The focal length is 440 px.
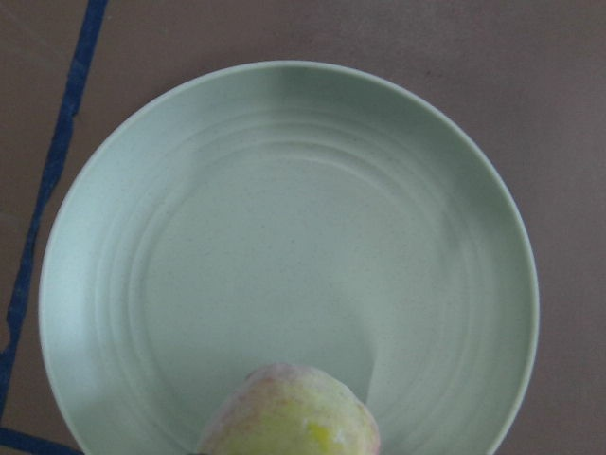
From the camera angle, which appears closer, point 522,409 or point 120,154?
point 120,154

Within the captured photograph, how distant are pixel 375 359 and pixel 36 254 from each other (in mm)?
187

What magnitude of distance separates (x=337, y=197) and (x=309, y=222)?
19 millimetres

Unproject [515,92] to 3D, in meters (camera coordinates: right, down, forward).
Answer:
(0.106, -0.067, 0.220)

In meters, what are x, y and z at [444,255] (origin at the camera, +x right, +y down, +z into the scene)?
(0.068, 0.014, 0.213)

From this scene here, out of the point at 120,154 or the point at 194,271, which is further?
the point at 194,271

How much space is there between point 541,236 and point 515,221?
0.039 m

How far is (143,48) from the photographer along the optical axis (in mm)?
227

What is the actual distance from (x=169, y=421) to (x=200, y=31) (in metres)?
0.200

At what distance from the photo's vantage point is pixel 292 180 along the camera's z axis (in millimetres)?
220

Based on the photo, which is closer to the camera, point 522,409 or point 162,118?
point 162,118

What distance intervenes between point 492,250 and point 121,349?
0.188 m

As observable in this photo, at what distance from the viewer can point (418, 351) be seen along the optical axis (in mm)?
217

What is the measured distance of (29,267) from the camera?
0.234 metres

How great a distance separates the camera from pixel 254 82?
201mm

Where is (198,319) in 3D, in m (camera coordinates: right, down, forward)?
(-0.054, 0.048, 0.224)

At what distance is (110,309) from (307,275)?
0.100 meters

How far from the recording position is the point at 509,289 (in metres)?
0.201

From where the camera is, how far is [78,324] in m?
0.212

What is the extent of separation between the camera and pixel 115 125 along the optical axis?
22.9 cm

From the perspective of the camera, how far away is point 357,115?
8.25 inches
